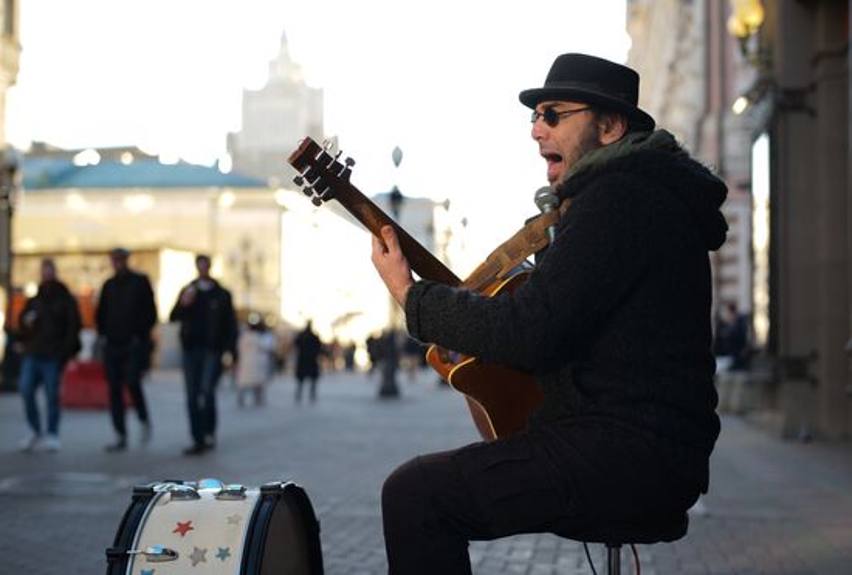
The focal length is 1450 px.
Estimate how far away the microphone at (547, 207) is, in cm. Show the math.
Opposite edges: (537, 189), (555, 236)
Actual span parallel to the image plane ≈ 12.4 cm
Apparent span = √((555 - 537)² + (236 - 189)²) = 50 px
Depth = focal length · actual span / apparent span = 1450 · 12.4 / 50 = 359.6 cm
